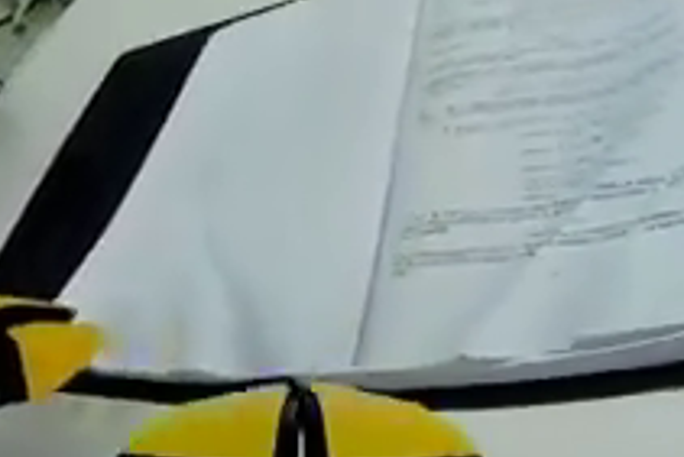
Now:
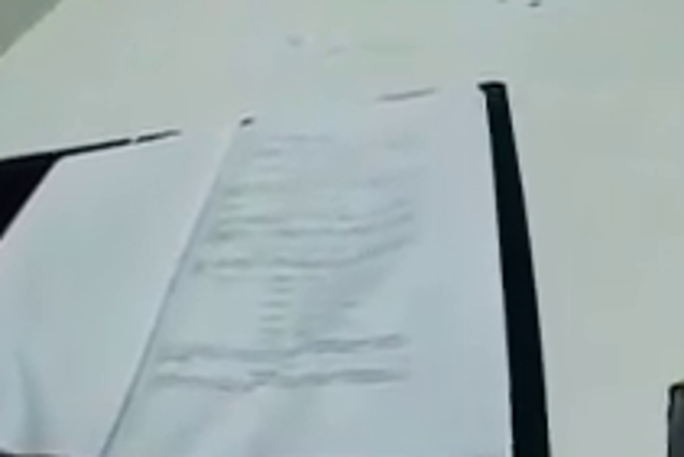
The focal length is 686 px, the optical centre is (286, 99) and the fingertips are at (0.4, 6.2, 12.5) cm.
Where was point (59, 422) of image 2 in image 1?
[286, 332]
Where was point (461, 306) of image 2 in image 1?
out of view
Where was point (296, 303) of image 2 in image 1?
[560, 146]
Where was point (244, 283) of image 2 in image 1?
[490, 132]
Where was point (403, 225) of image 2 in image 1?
[665, 41]
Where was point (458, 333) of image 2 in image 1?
out of view
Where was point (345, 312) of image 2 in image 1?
[623, 149]
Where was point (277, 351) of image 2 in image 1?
[552, 205]
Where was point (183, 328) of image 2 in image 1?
[425, 195]
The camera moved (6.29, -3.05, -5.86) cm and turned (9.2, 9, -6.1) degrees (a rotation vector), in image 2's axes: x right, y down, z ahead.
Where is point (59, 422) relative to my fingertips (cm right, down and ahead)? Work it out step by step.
In image 1: (286, 332)
Lens distortion: too large to triangulate
Depth: about 31.1 cm
Right of the camera: about -11.7 cm
Down from the camera: about 16.7 cm
Offset = (right, down, depth) - fingertips = (-11.7, 16.7, 31.1) - (0.4, 6.2, 12.5) = (-12.1, 10.5, 18.6) cm
Between the fingers? no
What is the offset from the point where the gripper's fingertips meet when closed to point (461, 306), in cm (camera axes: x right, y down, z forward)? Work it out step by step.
In image 1: out of view, so can't triangulate
Depth: about 30.5 cm
Right of the camera: about 8.2 cm
Down from the camera: about 9.8 cm
Offset = (right, down, depth) - fingertips = (8.2, 9.8, 30.5) - (0.4, 6.2, 12.5) = (7.8, 3.6, 18.0) cm
Between the fingers? no
